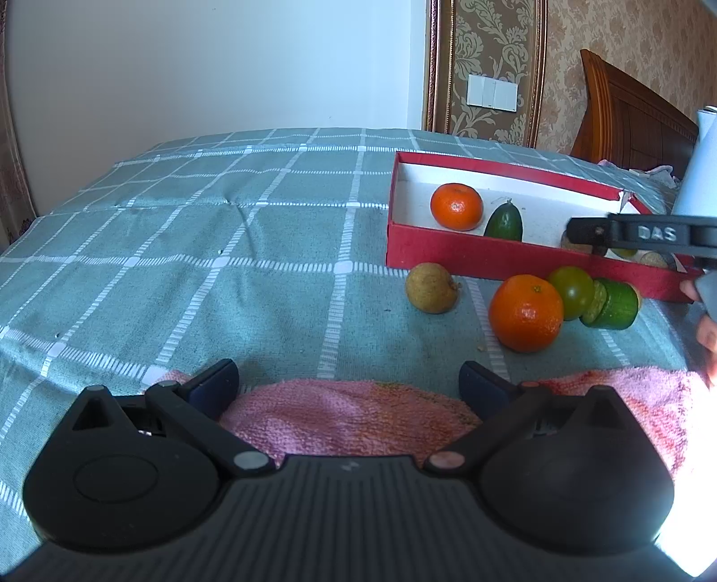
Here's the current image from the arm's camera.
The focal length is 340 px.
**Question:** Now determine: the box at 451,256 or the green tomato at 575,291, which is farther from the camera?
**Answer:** the box

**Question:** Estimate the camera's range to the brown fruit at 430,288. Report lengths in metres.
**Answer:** 0.180 metres

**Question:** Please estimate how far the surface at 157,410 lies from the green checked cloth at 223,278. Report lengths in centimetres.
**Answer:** 14.9 centimetres

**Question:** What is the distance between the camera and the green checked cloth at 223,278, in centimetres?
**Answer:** 21.7 centimetres

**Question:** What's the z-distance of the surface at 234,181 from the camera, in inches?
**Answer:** 14.6 inches

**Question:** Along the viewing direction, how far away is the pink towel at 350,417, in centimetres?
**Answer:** 11.4 centimetres

